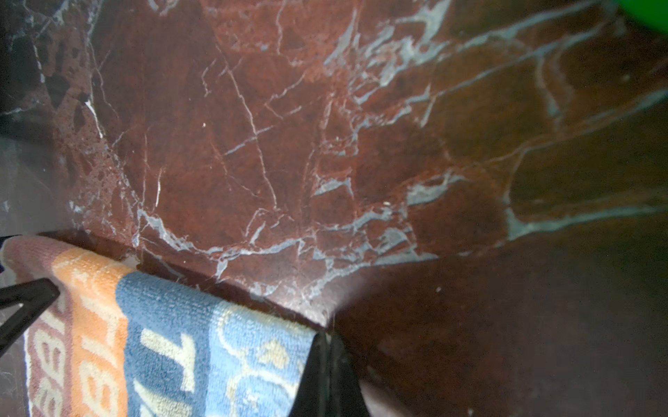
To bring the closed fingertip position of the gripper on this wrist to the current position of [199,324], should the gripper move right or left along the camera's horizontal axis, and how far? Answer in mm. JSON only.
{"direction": "left", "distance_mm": 59}

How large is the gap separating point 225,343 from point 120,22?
0.17 metres

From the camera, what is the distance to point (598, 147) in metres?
0.06

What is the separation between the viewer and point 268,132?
4.05 inches

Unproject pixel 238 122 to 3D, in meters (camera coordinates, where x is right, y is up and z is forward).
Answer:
(-0.040, 0.038, 0.108)

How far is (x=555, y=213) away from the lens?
6.9cm

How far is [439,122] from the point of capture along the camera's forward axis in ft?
0.26

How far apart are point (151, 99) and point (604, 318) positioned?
204 millimetres

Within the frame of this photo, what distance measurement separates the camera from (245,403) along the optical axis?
0.358ft

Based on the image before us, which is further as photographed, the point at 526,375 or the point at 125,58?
the point at 125,58

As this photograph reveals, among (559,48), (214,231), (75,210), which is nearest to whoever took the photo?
(559,48)

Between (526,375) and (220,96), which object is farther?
(220,96)

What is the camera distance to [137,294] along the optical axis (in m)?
0.13

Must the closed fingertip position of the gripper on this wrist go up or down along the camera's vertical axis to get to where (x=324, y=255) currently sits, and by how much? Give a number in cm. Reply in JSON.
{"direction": "up", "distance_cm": 3.3}

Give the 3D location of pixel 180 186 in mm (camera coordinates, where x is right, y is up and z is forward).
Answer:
(-77, 12, 125)

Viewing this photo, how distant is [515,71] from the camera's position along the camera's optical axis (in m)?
0.07

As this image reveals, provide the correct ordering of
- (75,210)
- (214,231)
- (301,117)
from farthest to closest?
(75,210) → (214,231) → (301,117)

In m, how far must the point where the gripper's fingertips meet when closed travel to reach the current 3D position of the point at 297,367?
0.01

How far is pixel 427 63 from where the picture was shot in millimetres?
78

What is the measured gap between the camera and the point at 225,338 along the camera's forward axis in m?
0.11

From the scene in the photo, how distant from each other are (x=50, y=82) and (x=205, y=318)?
0.657 feet

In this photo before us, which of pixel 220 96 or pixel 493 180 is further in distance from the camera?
pixel 220 96

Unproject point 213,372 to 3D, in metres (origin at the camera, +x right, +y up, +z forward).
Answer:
(-0.054, -0.074, 0.114)

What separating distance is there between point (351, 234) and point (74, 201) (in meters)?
0.20

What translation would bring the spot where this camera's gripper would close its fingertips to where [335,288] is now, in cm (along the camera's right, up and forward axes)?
(0.5, 2.0, 0.2)

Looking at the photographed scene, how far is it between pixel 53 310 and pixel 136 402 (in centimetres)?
10.5

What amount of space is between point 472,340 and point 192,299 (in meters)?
0.12
